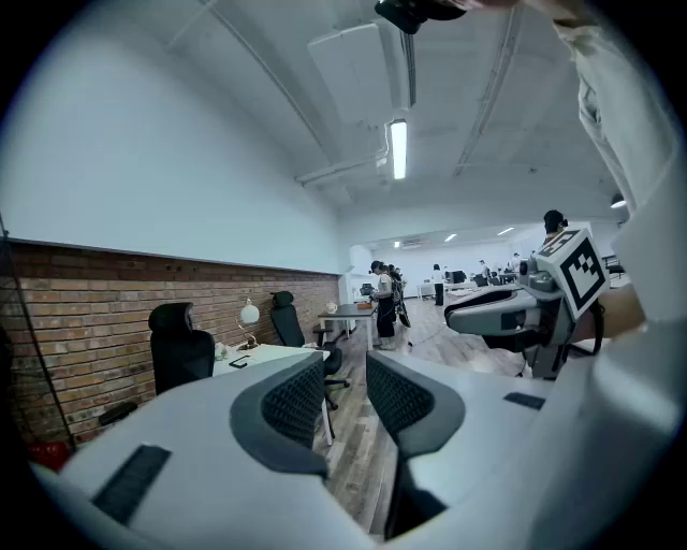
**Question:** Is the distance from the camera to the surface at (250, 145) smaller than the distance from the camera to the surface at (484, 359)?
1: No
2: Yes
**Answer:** 2

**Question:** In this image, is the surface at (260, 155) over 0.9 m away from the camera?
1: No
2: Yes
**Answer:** 2

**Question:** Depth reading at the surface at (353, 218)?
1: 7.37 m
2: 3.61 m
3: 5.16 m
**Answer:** 2

